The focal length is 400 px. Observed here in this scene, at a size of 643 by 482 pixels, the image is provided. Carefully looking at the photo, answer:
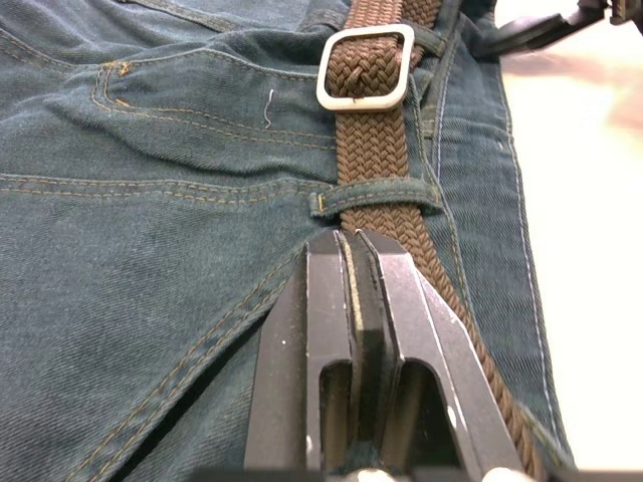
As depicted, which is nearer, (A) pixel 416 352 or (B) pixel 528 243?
(A) pixel 416 352

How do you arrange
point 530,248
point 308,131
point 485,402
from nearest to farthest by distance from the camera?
point 485,402 → point 530,248 → point 308,131

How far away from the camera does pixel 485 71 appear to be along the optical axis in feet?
0.651

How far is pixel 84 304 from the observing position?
121 millimetres

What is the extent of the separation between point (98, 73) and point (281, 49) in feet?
0.292

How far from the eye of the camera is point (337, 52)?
0.141 metres

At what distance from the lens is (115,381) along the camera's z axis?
107mm

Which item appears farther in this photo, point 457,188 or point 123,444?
point 457,188

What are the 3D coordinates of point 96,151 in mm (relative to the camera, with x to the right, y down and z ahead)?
(-89, -35, 158)

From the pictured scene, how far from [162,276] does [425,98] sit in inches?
4.93

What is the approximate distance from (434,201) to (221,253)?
71 mm

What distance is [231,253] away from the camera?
128 millimetres

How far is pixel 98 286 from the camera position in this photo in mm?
124

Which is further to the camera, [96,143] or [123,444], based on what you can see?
[96,143]

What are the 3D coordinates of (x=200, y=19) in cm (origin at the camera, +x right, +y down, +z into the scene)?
(-7.0, -12.8, 23.0)

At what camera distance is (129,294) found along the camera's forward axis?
0.402 ft

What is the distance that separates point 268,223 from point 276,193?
1.3 centimetres

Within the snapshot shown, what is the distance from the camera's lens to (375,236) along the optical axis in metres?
0.081

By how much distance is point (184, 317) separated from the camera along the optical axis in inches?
4.60

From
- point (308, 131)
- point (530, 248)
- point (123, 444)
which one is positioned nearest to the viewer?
point (123, 444)

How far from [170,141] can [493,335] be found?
0.433 ft

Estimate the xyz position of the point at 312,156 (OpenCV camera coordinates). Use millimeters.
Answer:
(-3, -31, 150)

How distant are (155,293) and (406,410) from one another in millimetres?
90
